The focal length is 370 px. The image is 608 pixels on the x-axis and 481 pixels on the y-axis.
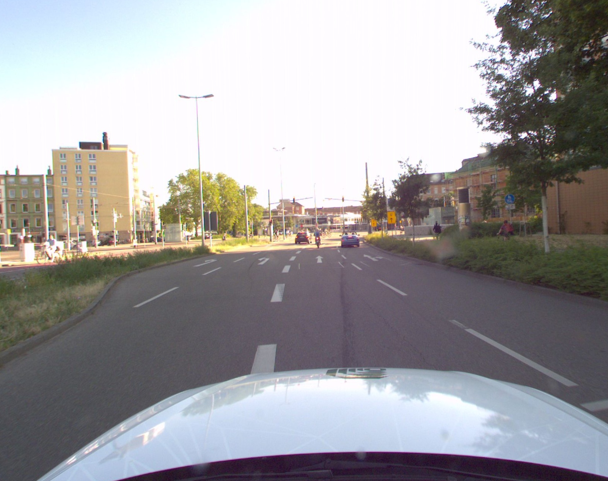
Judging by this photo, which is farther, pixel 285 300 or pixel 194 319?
pixel 285 300

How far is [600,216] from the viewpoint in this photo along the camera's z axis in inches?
936

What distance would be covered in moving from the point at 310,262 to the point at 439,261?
256 inches

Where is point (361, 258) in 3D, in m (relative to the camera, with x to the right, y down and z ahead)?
(3.24, 0.97, 19.78)

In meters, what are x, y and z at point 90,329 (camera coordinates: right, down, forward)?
(-3.47, 1.44, 6.68)

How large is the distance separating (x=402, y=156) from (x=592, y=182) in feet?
52.3

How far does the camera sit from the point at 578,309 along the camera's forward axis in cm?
605

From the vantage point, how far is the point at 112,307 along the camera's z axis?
869 centimetres

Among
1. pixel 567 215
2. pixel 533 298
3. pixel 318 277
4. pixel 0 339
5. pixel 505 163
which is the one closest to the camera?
pixel 0 339

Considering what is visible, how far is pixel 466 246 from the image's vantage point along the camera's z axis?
12.3 meters

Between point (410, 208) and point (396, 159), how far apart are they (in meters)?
2.90

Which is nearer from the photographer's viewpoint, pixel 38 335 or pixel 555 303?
pixel 38 335

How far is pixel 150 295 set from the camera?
9.90 meters

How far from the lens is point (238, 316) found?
7.05 m

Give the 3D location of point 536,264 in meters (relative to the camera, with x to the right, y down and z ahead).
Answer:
(5.97, 0.61, 8.71)

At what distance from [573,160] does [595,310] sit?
3469 millimetres

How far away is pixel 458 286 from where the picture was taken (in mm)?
9257

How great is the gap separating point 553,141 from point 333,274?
25.8 ft

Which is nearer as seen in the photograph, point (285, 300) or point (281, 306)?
point (281, 306)

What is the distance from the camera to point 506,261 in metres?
9.22

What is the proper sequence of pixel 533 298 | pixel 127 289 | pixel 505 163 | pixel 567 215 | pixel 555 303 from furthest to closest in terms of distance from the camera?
pixel 567 215 → pixel 127 289 → pixel 505 163 → pixel 533 298 → pixel 555 303

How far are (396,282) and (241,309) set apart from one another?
4.92m

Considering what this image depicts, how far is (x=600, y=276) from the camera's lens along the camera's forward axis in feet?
20.9
